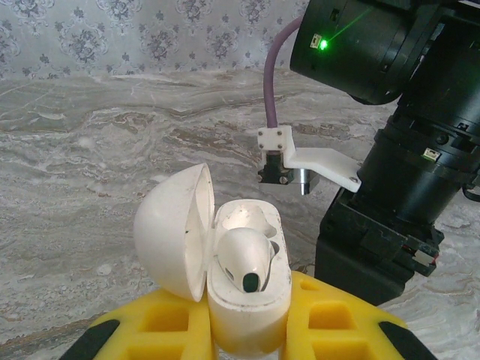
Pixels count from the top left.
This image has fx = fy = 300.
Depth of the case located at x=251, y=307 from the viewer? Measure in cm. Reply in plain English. The case located at x=251, y=307 is at a depth of 6.4cm.
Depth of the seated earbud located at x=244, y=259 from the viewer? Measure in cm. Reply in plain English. The seated earbud located at x=244, y=259 is at a depth of 6.8cm.
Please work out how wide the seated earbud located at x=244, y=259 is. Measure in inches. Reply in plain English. The true width of the seated earbud located at x=244, y=259 is 0.5in.
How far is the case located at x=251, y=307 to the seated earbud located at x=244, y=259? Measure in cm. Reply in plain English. The distance of the case located at x=251, y=307 from the seated earbud located at x=244, y=259 is about 1.0cm.
